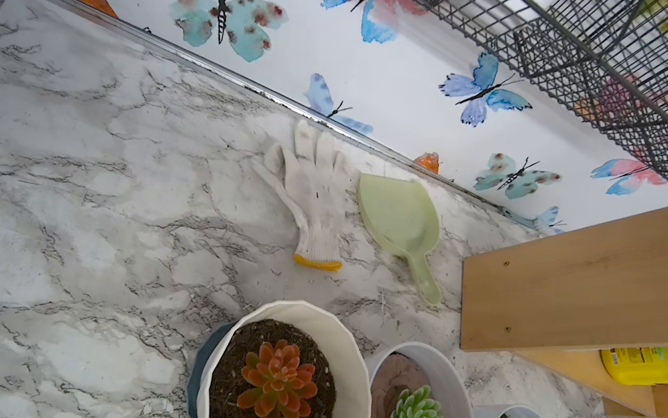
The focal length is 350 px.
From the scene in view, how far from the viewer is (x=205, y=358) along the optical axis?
12.36 inches

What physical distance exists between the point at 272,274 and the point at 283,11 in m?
0.307

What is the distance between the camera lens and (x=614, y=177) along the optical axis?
0.675m

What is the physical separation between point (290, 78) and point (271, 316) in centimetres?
35.5

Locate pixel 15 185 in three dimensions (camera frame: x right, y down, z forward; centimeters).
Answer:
(-30.5, -2.1, 31.7)

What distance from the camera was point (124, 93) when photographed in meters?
0.411

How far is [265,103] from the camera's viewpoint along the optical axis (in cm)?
51.7

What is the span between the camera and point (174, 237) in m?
0.375

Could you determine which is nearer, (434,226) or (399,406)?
(399,406)

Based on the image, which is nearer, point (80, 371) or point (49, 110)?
point (80, 371)

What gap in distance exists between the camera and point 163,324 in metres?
0.335

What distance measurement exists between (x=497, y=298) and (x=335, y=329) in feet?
1.076

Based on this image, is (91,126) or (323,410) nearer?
(323,410)

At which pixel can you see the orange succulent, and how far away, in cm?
(277,385), 26.2 cm

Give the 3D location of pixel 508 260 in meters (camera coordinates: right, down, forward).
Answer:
(0.263, 0.075, 0.545)

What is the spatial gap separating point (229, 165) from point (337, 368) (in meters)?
0.269

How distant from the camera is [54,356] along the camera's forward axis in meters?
0.282

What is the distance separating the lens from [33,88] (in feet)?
1.184
